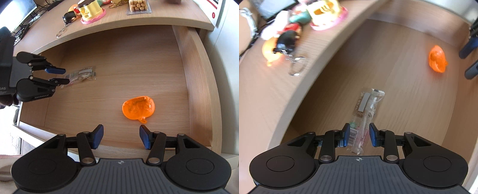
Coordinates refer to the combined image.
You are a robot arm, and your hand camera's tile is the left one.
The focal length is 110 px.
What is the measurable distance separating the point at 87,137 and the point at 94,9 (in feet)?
0.751

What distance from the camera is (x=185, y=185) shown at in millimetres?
32

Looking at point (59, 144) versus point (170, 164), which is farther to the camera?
point (59, 144)

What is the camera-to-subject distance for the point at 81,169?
4.7 cm

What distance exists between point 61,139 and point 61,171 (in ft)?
0.122

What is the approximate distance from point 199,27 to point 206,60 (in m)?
0.074

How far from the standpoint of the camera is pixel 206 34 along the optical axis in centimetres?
15.0

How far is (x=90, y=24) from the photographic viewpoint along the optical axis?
18.9cm

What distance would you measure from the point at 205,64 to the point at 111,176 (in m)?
0.185

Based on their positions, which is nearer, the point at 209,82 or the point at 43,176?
the point at 43,176

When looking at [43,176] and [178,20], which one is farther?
[178,20]

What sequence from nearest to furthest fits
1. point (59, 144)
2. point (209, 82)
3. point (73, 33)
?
point (59, 144) → point (209, 82) → point (73, 33)

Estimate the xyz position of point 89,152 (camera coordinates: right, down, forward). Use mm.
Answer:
(-19, 35, 63)

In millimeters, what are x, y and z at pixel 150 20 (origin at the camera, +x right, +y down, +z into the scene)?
(54, -136, 161)

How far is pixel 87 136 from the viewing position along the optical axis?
0.092 meters

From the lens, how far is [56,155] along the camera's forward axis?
0.177 ft

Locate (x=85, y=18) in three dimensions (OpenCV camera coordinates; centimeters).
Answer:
(-7.1, -16.2, 18.4)

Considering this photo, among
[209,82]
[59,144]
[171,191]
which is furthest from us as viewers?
[209,82]

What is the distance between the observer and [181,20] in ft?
0.466

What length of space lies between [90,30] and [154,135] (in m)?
0.216

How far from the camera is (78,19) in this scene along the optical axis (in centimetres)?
21.8

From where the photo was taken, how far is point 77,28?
0.200 m
